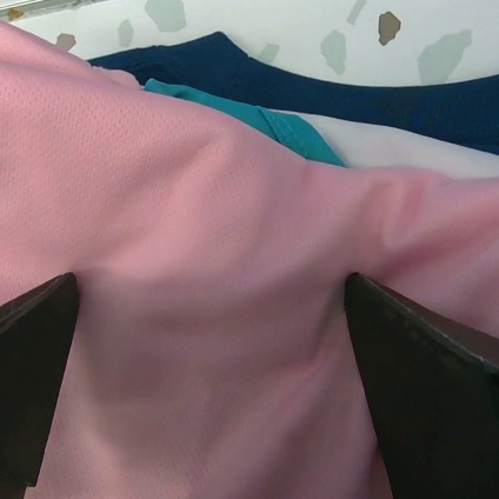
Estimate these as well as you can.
need to line the fingers up with the folded pink shirt @ (122, 177), which way, left or right?
left
distance camera the folded pink shirt @ (122, 177)
A rough figure will do.
about 13 cm
